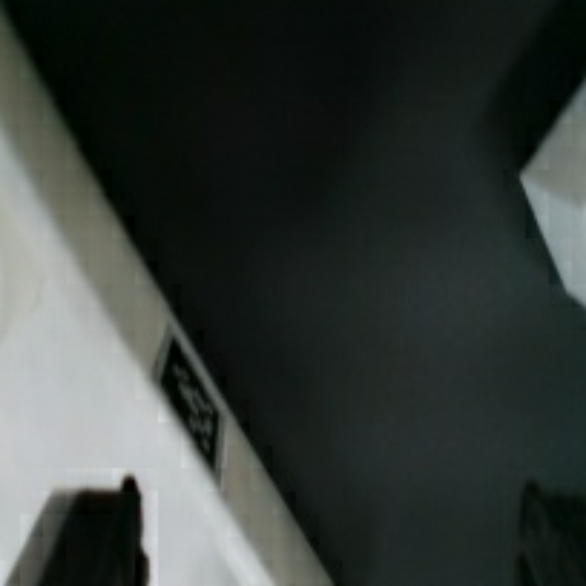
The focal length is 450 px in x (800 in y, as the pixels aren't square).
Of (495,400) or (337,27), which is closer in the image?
(337,27)

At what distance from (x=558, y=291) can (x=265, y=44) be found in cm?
10.7

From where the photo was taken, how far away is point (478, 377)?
153 millimetres

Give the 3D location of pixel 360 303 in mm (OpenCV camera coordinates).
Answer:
(22, 2, 144)

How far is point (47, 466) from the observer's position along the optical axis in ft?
0.462

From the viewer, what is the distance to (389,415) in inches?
5.97

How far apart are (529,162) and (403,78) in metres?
0.044

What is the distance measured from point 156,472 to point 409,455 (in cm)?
8.3

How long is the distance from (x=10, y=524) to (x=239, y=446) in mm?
73

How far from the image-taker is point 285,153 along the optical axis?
135mm

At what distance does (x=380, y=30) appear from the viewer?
0.132 metres

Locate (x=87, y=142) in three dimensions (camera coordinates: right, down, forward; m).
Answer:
(-0.058, -0.024, 0.129)

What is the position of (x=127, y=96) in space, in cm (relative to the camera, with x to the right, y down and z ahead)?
(-4.6, -3.1, 12.8)

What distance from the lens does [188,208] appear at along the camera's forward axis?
135 mm

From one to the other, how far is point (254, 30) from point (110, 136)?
4.4 cm

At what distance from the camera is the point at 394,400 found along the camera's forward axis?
0.151m

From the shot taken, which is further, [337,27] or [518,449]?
[518,449]

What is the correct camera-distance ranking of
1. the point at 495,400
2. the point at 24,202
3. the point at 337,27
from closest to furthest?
the point at 24,202 < the point at 337,27 < the point at 495,400

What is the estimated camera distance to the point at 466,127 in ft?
0.456

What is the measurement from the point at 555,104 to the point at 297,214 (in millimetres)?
83

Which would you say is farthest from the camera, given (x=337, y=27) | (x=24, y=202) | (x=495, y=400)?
(x=495, y=400)

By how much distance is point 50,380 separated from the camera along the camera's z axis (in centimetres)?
13.6

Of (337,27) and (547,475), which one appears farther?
(547,475)
